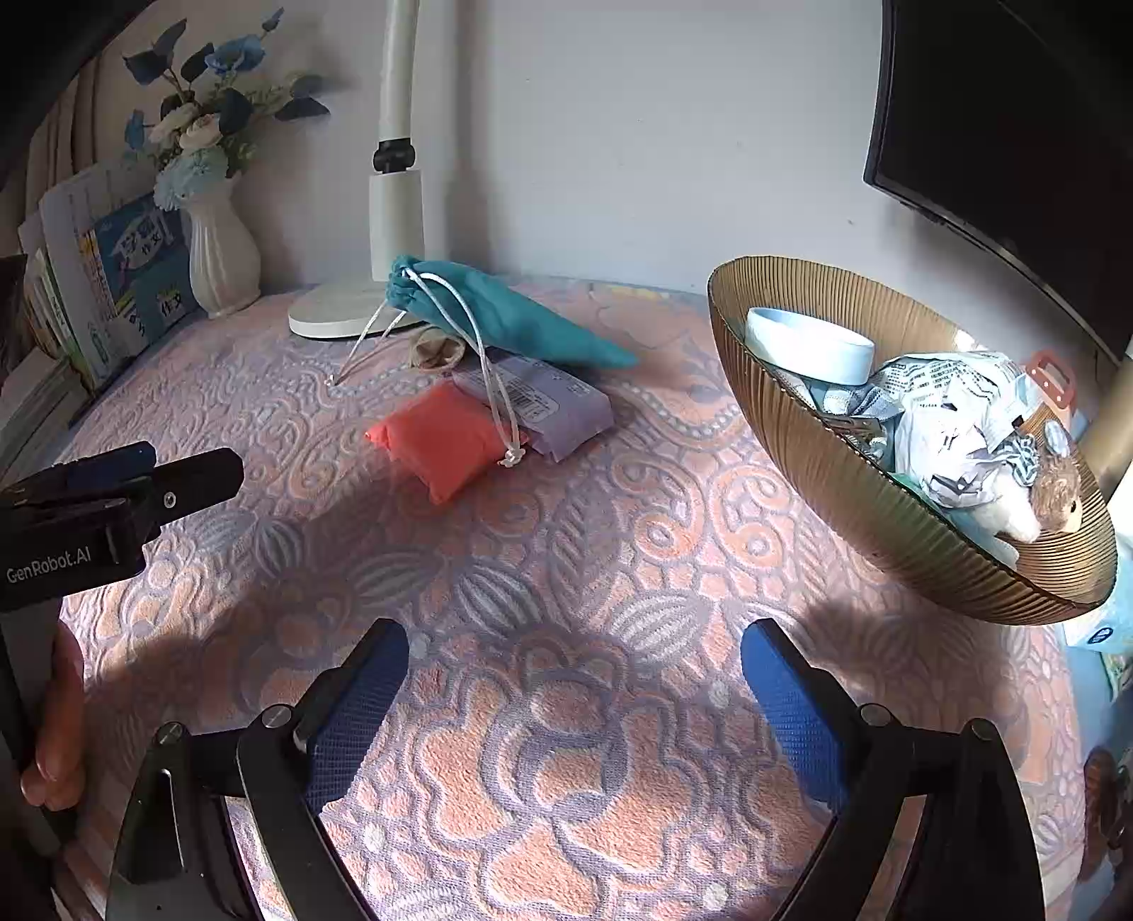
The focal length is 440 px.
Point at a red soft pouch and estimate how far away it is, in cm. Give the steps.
Position in the image: (442, 433)
Edge pixels: (406, 465), (483, 406)
Span in the image = √((483 − 406)² + (465 − 406)²) = 97 px
True span ≈ 4.3 cm
Distance = focal length × true span / span in the image = 440 × 4.3 / 97 = 19.5 cm
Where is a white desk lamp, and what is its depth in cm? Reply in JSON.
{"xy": [332, 312], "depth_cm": 27.2}
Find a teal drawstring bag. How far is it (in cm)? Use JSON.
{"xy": [517, 324], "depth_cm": 18.6}
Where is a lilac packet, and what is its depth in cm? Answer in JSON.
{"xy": [556, 407], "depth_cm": 19.0}
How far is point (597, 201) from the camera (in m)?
0.328
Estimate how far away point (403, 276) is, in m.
0.172
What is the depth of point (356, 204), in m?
0.339
